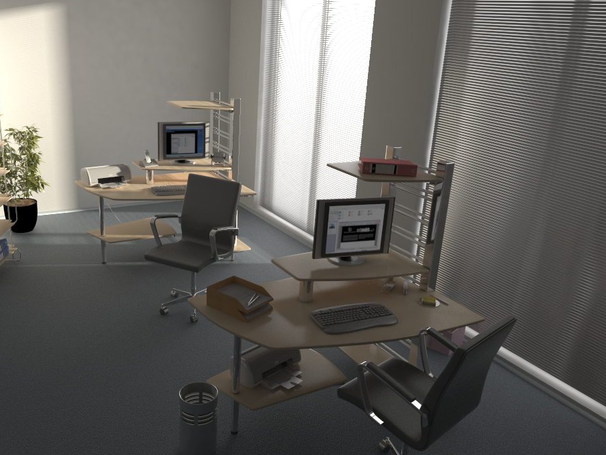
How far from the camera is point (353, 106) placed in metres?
5.63

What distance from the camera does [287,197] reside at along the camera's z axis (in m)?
6.85

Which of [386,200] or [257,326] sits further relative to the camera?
[386,200]

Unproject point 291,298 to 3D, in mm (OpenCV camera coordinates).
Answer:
(-70, 426, 3544)

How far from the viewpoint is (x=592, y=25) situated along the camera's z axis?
3.62 m

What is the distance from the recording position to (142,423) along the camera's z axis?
3483 mm

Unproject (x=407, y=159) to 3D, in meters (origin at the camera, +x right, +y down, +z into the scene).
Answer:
(0.88, -0.57, 5.01)

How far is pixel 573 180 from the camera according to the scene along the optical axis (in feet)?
12.6

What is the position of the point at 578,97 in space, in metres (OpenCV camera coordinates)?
(1.72, -0.82, 3.75)

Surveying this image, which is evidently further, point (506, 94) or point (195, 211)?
point (195, 211)

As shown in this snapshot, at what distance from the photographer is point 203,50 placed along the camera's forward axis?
24.0 ft

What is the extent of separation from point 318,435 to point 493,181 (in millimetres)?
2224

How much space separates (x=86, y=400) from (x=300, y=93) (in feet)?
12.9

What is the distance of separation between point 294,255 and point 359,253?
1.35 feet

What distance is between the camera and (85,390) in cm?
375

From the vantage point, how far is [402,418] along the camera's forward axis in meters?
2.88

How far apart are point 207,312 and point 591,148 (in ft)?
8.37

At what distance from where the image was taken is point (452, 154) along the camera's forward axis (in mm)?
4676

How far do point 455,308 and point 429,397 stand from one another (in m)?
1.04

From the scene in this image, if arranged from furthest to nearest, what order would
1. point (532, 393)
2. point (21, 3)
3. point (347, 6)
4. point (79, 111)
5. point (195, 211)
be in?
point (79, 111) > point (21, 3) > point (347, 6) > point (195, 211) > point (532, 393)

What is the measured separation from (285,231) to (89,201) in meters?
2.42

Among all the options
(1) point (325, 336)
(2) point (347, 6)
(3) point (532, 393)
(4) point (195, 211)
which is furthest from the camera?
(2) point (347, 6)

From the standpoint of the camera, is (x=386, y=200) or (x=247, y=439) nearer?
(x=247, y=439)
